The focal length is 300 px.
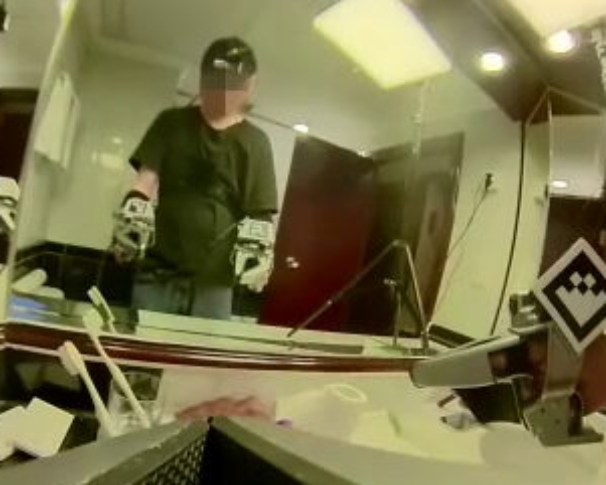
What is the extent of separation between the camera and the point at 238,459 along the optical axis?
78 mm

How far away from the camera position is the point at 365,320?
2.429 metres

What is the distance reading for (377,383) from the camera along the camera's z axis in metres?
0.626

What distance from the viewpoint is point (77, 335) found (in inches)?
12.60

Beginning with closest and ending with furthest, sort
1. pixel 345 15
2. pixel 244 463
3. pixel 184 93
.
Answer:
1. pixel 244 463
2. pixel 345 15
3. pixel 184 93

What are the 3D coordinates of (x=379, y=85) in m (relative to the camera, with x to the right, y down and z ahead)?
(0.327, -0.618, 1.196)

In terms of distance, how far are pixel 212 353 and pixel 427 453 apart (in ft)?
1.501

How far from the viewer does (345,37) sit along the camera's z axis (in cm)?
97.9

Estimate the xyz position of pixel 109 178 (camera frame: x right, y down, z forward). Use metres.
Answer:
(-1.095, -0.405, 1.510)

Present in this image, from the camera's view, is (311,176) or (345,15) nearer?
(345,15)

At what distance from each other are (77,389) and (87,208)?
59.52 inches

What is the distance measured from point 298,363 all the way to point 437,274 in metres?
1.479

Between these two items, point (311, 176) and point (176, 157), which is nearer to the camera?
point (176, 157)

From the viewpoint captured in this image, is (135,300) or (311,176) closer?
(135,300)

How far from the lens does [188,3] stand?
1207 mm

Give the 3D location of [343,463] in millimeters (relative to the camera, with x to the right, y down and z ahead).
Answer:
(14, 56, 69)

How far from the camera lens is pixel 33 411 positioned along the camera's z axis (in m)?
0.247

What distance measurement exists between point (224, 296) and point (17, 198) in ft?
2.857

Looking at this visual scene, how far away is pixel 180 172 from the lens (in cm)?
96.4

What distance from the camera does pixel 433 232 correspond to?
73.65 inches

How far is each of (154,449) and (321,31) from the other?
47.40 inches

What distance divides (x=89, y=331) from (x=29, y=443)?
6.42 inches

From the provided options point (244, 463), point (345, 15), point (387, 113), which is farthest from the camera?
point (387, 113)
